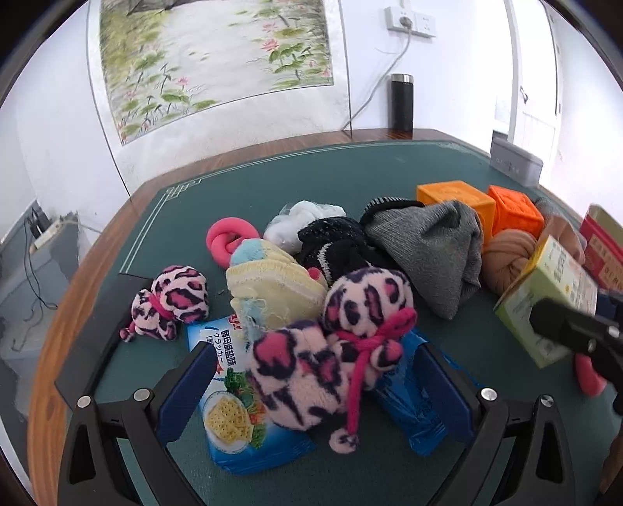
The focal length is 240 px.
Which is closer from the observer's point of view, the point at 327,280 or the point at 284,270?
the point at 284,270

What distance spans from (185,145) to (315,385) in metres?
0.720

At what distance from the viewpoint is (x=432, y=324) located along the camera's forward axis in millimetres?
153

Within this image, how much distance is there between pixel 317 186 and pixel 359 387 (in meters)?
0.290

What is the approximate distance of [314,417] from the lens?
8.3cm

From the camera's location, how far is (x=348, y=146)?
0.467m

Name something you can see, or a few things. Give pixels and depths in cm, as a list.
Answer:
- blue cracker packet [234,420]: 10.0 cm
- leopard plush [331,350]: 9.7 cm

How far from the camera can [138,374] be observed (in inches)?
5.49

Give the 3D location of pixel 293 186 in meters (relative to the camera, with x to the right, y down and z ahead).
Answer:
(-0.032, -0.128, 0.334)

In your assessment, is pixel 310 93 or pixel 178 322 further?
pixel 310 93

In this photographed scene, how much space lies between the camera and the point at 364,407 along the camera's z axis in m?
0.120

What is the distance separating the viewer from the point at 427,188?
186mm

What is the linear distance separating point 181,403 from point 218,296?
0.430 feet

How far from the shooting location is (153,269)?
23.1 cm

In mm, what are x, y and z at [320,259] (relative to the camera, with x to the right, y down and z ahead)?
(4, -10, 157)

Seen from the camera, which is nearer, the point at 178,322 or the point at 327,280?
the point at 327,280

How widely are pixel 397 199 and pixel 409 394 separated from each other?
0.477 feet

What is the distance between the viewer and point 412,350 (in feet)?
0.373
